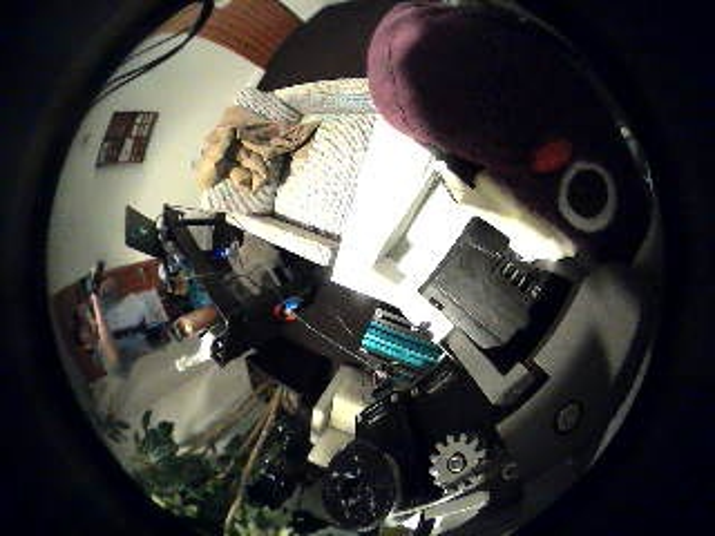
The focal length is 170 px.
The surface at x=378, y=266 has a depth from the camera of 264 mm.
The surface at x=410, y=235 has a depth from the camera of 348 mm.
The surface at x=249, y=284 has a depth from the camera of 1121 mm.
